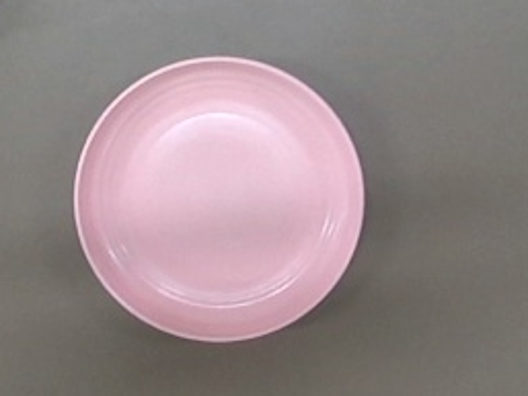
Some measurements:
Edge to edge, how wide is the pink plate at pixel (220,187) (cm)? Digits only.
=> 19.8
